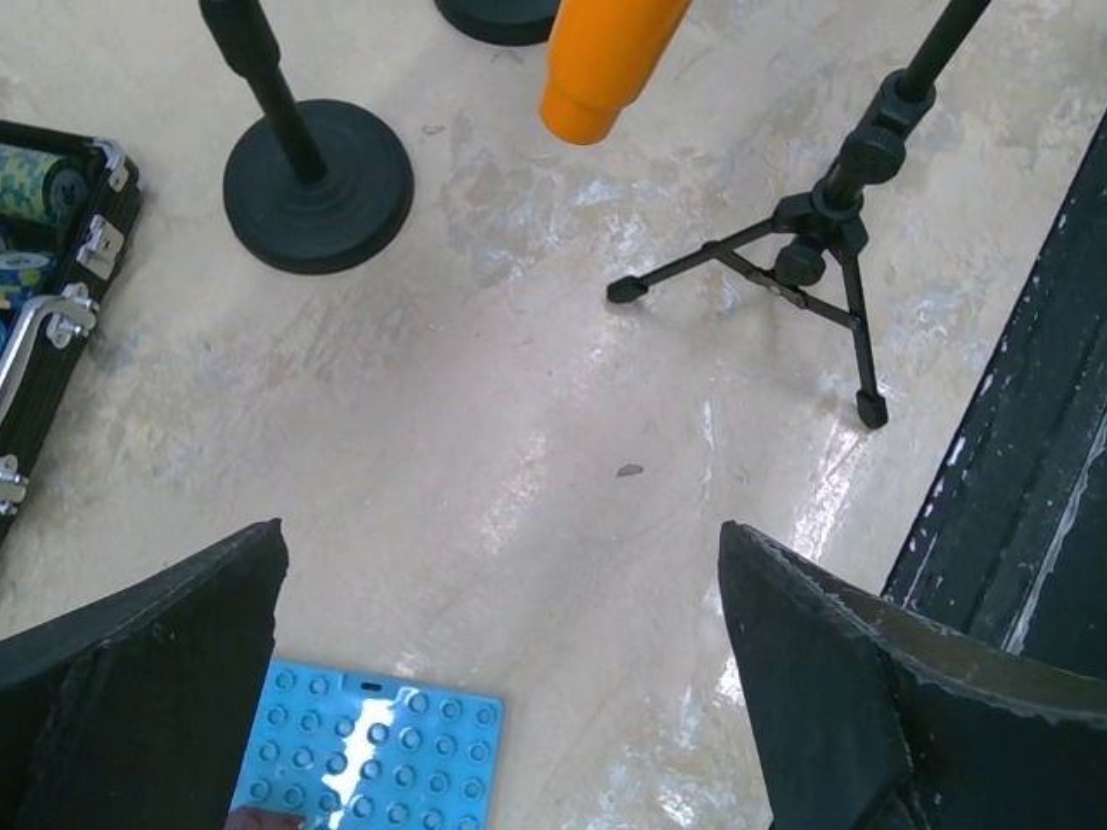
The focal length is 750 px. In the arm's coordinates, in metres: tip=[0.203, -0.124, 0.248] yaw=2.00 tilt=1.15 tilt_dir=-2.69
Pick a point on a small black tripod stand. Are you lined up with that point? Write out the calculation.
Small black tripod stand: at (817, 215)
Spot straight below the gripper: (541, 610)
Offset right in the image: about 0.123 m
Offset up in the image: about 0.160 m
Image right, in the arm's axes = (cos(yaw), sin(yaw)) = (cos(2.00), sin(2.00)) = (-0.416, 0.909)
Image up, in the arm's axes = (-sin(yaw), cos(yaw)) = (-0.909, -0.416)
Move = offset right * image right + offset up * image up = 0.123 * (-0.416, 0.909) + 0.160 * (-0.909, -0.416) = (-0.197, 0.045) m
New position = tip + move = (0.203, -0.124) + (-0.197, 0.045) = (0.006, -0.079) m
Distance to move = sqrt((-0.197)^2 + 0.045^2) = 0.202 m
Lined up (within 0.02 m)? 0.202 >= 0.02, so no
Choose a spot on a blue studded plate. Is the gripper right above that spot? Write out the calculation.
Blue studded plate: at (374, 747)
Spot straight below the gripper: (541, 610)
Offset right in the image: about -0.077 m
Offset up in the image: about -0.064 m
Image right, in the arm's axes = (cos(yaw), sin(yaw)) = (cos(2.00), sin(2.00)) = (-0.416, 0.909)
Image up, in the arm's axes = (-sin(yaw), cos(yaw)) = (-0.909, -0.416)
Move = offset right * image right + offset up * image up = -0.077 * (-0.416, 0.909) + (-0.064) * (-0.909, -0.416) = (0.090, -0.043) m
New position = tip + move = (0.203, -0.124) + (0.090, -0.043) = (0.293, -0.167) m
Distance to move = sqrt(0.090^2 + (-0.043)^2) = 0.100 m
Lined up (within 0.02 m)? 0.100 >= 0.02, so no
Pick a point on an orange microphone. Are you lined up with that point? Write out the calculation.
Orange microphone: at (618, 59)
Spot straight below the gripper: (541, 610)
Offset right in the image: about 0.028 m
Offset up in the image: about 0.130 m
Image right, in the arm's axes = (cos(yaw), sin(yaw)) = (cos(2.00), sin(2.00)) = (-0.416, 0.909)
Image up, in the arm's axes = (-sin(yaw), cos(yaw)) = (-0.909, -0.416)
Move = offset right * image right + offset up * image up = 0.028 * (-0.416, 0.909) + 0.130 * (-0.909, -0.416) = (-0.130, -0.029) m
New position = tip + move = (0.203, -0.124) + (-0.130, -0.029) = (0.073, -0.153) m
Distance to move = sqrt((-0.130)^2 + (-0.029)^2) = 0.133 m
Lined up (within 0.02 m)? 0.133 >= 0.02, so no
